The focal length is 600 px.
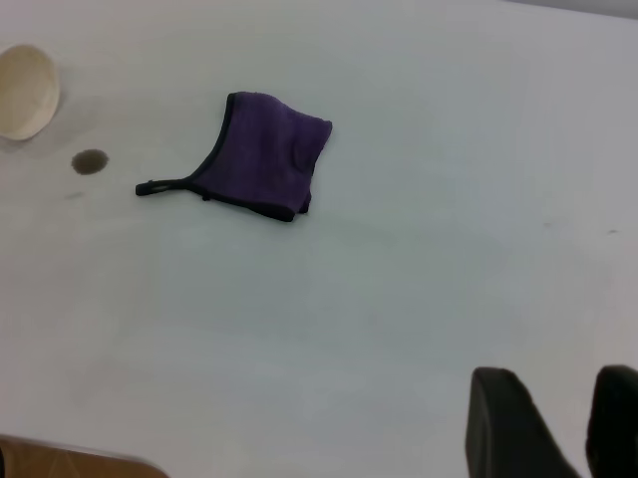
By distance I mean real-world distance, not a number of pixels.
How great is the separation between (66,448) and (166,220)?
0.677ft

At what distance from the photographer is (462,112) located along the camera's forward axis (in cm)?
63.3

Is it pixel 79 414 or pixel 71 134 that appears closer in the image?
pixel 79 414

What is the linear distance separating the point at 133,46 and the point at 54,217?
22.8 cm

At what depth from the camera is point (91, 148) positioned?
23.29 inches

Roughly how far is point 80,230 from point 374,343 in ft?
0.91

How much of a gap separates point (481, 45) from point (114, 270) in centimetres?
46.5

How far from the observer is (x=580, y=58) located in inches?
26.77

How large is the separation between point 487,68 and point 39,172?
0.47 meters

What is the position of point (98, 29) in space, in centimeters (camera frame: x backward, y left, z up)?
(-67.9, 23.9, 23.9)

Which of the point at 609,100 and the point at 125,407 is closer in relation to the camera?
the point at 125,407

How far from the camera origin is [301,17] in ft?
2.30

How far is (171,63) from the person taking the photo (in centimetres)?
65.6

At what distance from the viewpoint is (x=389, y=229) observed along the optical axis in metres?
0.55

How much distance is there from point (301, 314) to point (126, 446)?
16.7cm

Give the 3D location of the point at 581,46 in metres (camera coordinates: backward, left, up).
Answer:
(-0.690, -0.302, 0.224)

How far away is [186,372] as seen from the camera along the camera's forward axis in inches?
18.85

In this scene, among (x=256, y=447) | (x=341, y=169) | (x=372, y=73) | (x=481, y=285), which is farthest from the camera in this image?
(x=372, y=73)

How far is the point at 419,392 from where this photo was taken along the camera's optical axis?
1.563 ft

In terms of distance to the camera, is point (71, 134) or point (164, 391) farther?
point (71, 134)

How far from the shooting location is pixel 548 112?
2.086 feet

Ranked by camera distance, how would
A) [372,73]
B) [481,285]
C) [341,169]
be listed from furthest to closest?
[372,73] → [341,169] → [481,285]

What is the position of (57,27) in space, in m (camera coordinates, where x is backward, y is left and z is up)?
(-0.679, 0.284, 0.241)
